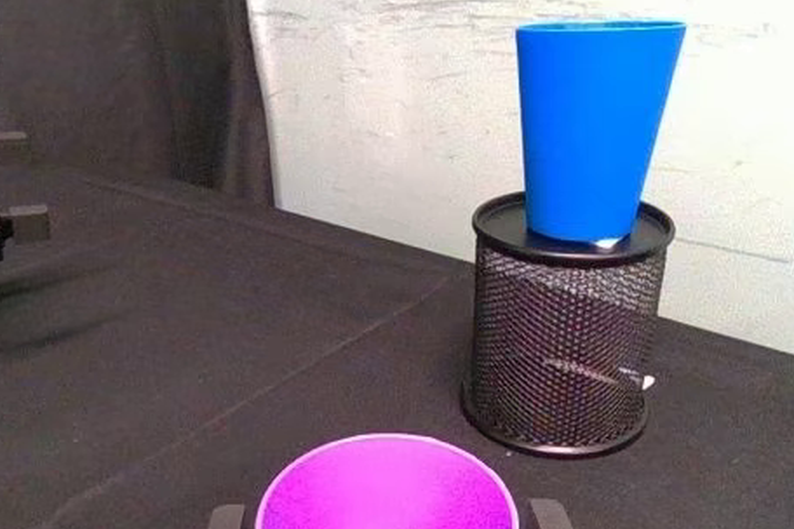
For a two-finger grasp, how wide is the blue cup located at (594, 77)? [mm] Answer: About 50 mm
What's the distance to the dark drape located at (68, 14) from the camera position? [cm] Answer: About 82.3 cm
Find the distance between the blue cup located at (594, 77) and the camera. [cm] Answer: About 24.6 cm
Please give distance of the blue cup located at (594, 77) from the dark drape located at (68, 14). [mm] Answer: About 761 mm
